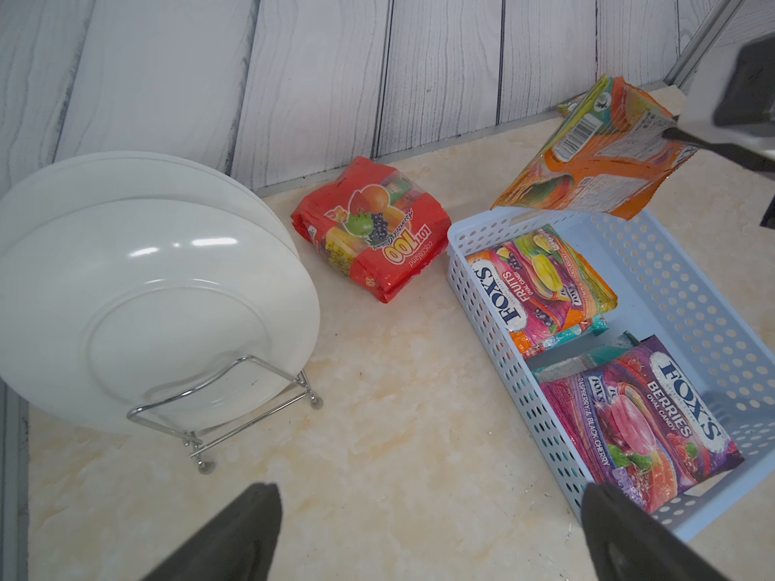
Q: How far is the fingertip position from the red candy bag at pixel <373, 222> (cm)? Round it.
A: 33
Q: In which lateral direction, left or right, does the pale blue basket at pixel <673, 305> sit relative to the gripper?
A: right
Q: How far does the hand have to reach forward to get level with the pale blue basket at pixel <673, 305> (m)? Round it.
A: 0.30
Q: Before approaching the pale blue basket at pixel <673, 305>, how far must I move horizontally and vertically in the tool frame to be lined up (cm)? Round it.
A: 31 to the right; 9 down
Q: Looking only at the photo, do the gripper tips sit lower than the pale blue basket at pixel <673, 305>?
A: yes
